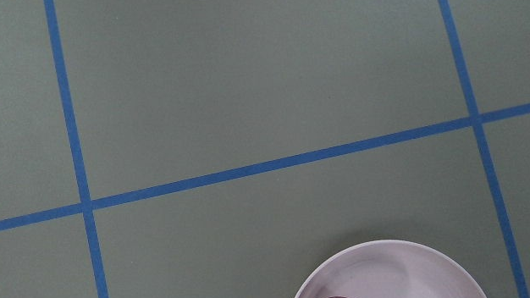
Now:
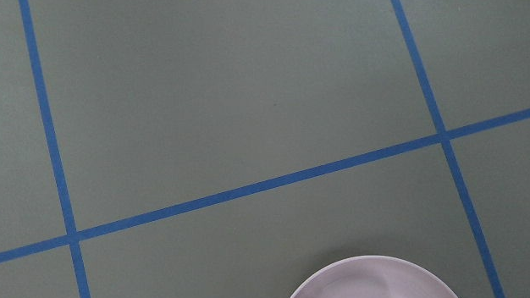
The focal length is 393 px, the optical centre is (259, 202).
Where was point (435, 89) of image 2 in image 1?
[470, 69]
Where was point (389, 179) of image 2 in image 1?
[416, 162]
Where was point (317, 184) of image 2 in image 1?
[340, 163]
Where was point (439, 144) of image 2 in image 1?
[471, 127]
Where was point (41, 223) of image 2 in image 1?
[55, 190]
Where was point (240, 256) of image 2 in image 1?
[256, 233]
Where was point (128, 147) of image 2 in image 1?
[145, 116]
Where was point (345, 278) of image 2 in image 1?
[364, 262]
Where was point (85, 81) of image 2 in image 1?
[103, 44]
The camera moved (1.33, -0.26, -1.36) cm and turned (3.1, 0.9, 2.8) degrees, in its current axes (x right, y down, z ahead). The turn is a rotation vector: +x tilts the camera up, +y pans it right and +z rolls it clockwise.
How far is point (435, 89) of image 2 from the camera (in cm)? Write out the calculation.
Match in image 1: (470, 69)
Lens distortion: small
Corrected for the turn = (470, 69) rotated by (-3.1, -0.9, -2.8) degrees = (453, 84)
Disparity in x = 453 - 435 = 18 px
Pixels from centre = 453 - 259 = 194 px
Depth = (focal length · move right - pixels from centre · move ahead) / disparity = (393 · 1.33 - 194 · (-1.36)) / 18 = (522.69 - (-263.84)) / 18 = 786.53 / 18 = 43.7 cm
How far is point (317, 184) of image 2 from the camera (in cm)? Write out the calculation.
Match in image 1: (340, 163)
Lens distortion: small
Corrected for the turn = (340, 163) rotated by (-3.1, -0.9, -2.8) degrees = (332, 181)
Disparity in x = 332 - 317 = 15 px
Pixels from centre = 332 - 259 = 73 px
Depth = (focal length · move right - pixels from centre · move ahead) / disparity = (393 · 1.33 - 73 · (-1.36)) / 15 = (522.69 - (-99.28)) / 15 = 621.97 / 15 = 41.5 cm
